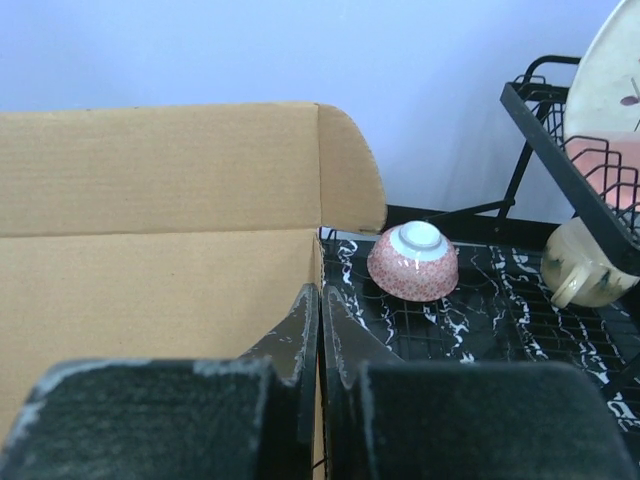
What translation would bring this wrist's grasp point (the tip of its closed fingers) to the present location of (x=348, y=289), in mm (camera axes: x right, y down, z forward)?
(33, 39, 359)

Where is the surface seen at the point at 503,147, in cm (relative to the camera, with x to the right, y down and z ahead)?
(23.9, -12.9, 51.9)

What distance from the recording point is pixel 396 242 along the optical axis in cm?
47.2

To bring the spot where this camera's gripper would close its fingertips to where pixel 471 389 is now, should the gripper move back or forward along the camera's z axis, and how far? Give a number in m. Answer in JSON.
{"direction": "back", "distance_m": 0.117}

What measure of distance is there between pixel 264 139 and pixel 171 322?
0.320 feet

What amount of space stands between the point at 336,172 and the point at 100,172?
11.3 centimetres

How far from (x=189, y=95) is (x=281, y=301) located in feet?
1.235

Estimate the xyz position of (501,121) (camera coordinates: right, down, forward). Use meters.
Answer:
(0.225, -0.156, 0.494)

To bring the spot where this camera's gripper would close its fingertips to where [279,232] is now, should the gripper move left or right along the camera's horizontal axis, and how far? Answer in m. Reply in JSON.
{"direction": "left", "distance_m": 0.020}

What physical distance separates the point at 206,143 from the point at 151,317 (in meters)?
0.087

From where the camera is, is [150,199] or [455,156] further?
[455,156]

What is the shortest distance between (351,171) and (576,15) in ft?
1.312

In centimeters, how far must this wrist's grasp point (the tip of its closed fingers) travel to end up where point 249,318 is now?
5.5

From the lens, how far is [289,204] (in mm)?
186

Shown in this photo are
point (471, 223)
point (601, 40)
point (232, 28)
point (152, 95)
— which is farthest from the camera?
point (471, 223)

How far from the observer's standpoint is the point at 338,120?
0.559 ft

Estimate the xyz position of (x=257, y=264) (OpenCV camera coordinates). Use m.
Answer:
(-0.032, 0.010, 0.191)

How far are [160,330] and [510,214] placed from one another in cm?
54.1

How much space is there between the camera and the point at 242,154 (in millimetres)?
180

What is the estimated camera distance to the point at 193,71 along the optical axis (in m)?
0.450

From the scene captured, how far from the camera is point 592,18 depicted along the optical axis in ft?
1.334

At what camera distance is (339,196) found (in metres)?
0.180

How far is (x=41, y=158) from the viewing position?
0.184 m

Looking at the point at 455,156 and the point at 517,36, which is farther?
the point at 455,156

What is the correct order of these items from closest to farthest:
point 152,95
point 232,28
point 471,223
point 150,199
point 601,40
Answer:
point 150,199, point 601,40, point 232,28, point 152,95, point 471,223

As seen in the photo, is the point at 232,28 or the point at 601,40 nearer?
the point at 601,40

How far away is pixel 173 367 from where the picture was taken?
34 mm
